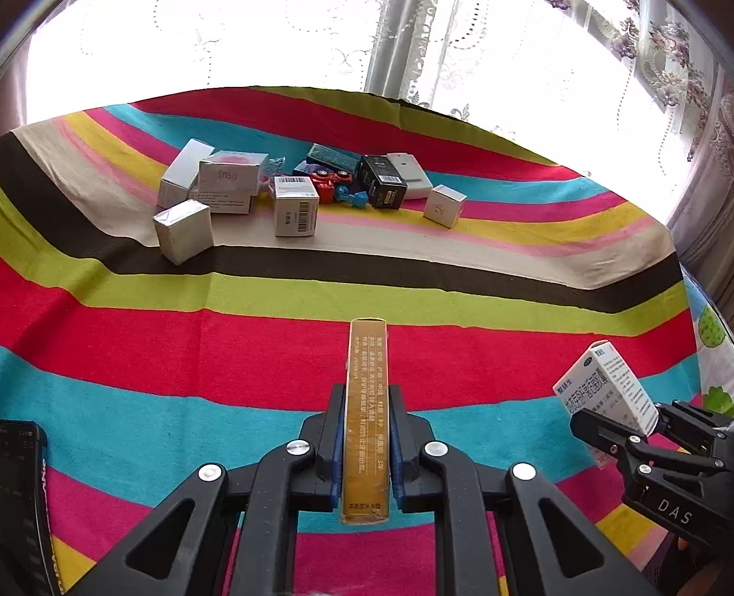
Operator: From where the camera is, is the surface at <466, 80> the more distant one compared to the surface at <387, 295>? Answer yes or no.
Robot: yes
Operator: the surface at <444, 403> or the surface at <576, 221> nearer to camera
Robot: The nearer one is the surface at <444, 403>.
Operator: From the camera's point of view, is the surface at <382, 172> more than 10 centimeters away? Answer yes or no.
Robot: yes
Operator: Let me know the depth of the surface at <497, 100>.
Robot: Roughly 42.2 centimeters from the viewpoint.
Operator: Estimate depth: the surface at <313, 496>.
Robot: 6.2 centimeters.
Operator: Not the pixel distance, the real one: how far is the surface at <444, 403> from the surface at <497, 100>?
Robot: Estimated: 55.1 centimeters.
